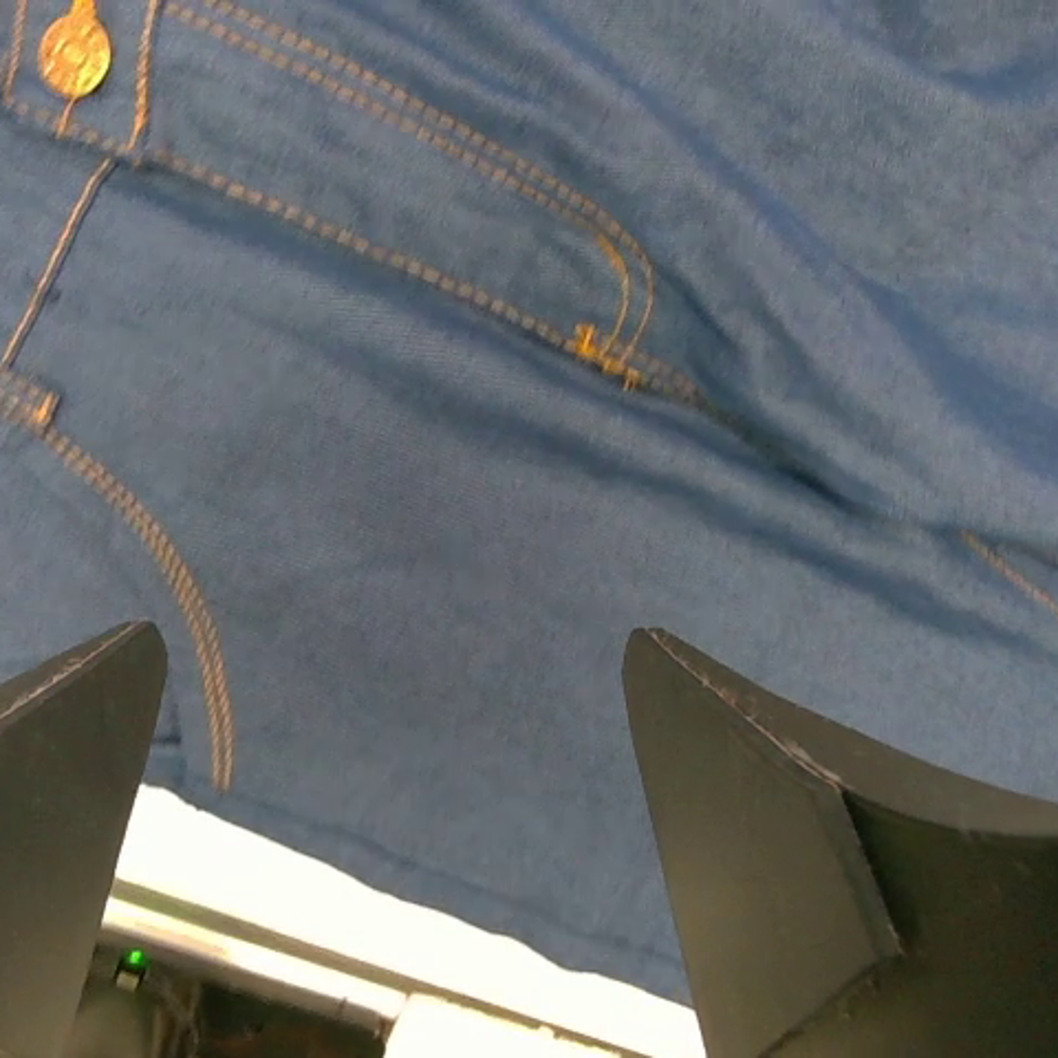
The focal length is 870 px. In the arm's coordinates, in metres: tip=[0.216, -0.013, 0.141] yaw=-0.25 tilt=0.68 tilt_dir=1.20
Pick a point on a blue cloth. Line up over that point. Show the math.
Blue cloth: pixel (406, 351)
Going straight down, the gripper lands at: (371, 512)
Error right in the image ≈ 0.012 m
Error up in the image ≈ 0.050 m
Image right, in the arm's axes = (cos(yaw), sin(yaw)) = (cos(-0.25), sin(-0.25)) = (0.969, -0.247)
Image up, in the arm's axes = (-sin(yaw), cos(yaw)) = (0.247, 0.969)
Move = error right · image right + error up · image up = 0.012 · (0.969, -0.247) + 0.050 · (0.247, 0.969) = (0.024, 0.045) m
Target = tip + move = (0.216, -0.013) + (0.024, 0.045) = (0.240, 0.032) m
Distance to move = √(0.024² + 0.045²) = 0.051 m
Lined up before the move (within 0.02 m)? 0.051 ≥ 0.02, so no
